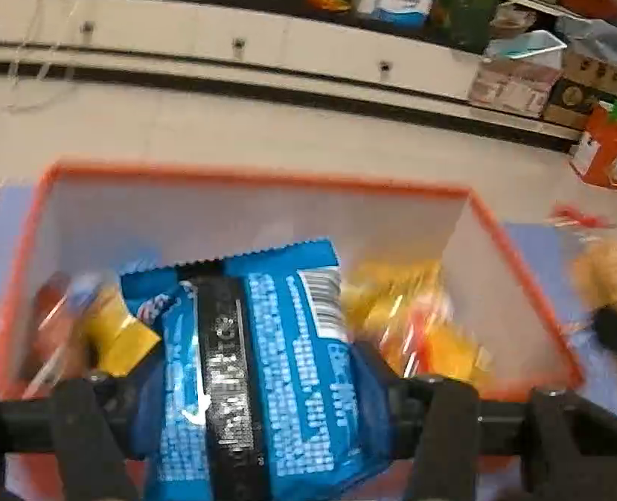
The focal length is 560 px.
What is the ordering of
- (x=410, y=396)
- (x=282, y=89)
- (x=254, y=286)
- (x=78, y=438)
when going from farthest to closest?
(x=282, y=89), (x=254, y=286), (x=410, y=396), (x=78, y=438)

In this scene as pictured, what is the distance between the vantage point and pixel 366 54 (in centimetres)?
143.8

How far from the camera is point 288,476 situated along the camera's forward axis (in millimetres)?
127

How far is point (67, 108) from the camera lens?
50.92 inches

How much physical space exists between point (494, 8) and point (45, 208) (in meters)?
1.37

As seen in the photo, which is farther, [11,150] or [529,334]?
[11,150]

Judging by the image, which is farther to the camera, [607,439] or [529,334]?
[529,334]

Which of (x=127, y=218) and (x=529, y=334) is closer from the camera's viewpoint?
(x=529, y=334)

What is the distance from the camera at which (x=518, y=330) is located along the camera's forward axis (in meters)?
0.32

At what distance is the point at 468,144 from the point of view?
160.1 cm

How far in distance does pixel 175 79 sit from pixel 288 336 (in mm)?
1482

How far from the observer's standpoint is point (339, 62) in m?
1.44

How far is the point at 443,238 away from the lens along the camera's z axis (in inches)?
15.85

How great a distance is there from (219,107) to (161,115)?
0.548ft

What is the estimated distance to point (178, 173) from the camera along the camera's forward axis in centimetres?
32.9

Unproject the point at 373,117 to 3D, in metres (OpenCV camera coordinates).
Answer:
(0.192, -0.385, 1.586)

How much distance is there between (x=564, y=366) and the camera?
27.5 centimetres

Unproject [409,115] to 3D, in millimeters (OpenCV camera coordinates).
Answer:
(310, -407, 1632)

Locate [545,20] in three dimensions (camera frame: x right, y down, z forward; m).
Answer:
(0.766, -0.716, 1.541)

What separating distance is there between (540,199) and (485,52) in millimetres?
450

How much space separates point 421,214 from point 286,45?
3.753ft

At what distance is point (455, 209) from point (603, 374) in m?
0.20

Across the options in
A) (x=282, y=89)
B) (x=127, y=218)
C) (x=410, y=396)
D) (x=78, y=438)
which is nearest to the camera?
(x=78, y=438)
